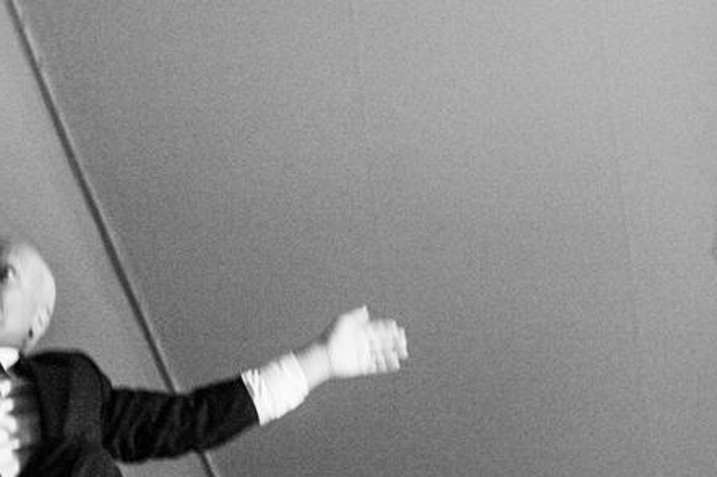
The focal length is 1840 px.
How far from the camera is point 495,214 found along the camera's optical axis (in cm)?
326

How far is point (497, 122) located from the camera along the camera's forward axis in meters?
3.22

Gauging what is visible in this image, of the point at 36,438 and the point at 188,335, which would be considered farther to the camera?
the point at 188,335

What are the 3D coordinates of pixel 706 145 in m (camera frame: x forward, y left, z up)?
(3.18, -0.61, 0.16)

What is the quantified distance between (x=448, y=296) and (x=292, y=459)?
0.46 meters

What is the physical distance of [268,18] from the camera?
10.9 feet

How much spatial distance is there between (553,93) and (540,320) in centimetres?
42

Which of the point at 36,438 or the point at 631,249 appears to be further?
the point at 631,249

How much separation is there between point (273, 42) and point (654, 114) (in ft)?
2.28

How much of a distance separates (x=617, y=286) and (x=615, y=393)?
0.65 ft

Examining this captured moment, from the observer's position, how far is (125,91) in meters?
3.38

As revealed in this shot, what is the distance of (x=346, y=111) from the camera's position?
3313 mm

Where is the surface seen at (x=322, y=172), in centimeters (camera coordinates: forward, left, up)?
(335, 7, 12)

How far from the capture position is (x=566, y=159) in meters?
3.20

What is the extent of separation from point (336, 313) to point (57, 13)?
74 cm

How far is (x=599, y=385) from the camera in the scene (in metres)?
3.29

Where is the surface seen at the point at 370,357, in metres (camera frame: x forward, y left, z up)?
(2.76, -0.02, -0.18)

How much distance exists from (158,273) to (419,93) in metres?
0.61

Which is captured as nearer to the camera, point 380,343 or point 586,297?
point 380,343

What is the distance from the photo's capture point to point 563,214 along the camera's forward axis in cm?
322

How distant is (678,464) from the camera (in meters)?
3.28
